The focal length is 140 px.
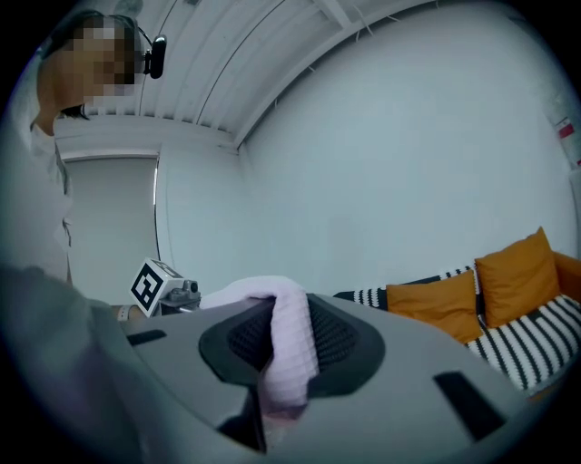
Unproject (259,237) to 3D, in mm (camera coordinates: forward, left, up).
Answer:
(1616, 411, -105)

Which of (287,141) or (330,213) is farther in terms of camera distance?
(287,141)

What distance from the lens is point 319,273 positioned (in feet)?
3.845

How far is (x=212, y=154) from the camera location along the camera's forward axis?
1464mm

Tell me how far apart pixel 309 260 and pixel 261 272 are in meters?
0.595

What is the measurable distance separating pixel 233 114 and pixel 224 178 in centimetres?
90.1

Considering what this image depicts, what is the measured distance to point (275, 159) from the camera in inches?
55.60

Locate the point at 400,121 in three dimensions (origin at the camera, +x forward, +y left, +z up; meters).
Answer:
(0.631, -0.720, 0.722)

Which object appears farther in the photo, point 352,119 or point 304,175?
point 304,175

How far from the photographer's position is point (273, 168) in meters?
1.438

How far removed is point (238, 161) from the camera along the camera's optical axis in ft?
5.708

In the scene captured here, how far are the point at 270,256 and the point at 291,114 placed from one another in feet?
5.279

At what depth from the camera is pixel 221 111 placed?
4.232 ft

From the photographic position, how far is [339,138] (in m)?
0.937

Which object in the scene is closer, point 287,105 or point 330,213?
point 330,213

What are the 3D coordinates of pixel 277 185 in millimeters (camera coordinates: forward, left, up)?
(1419, 171, 470)

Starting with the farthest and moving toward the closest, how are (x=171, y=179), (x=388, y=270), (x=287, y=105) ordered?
1. (x=287, y=105)
2. (x=171, y=179)
3. (x=388, y=270)

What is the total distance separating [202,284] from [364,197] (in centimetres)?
147.1

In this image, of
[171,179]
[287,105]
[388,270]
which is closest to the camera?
[388,270]

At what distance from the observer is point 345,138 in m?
0.909

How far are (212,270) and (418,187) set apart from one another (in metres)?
1.699

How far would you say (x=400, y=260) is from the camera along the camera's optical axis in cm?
75.2

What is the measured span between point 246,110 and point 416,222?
7.027 feet
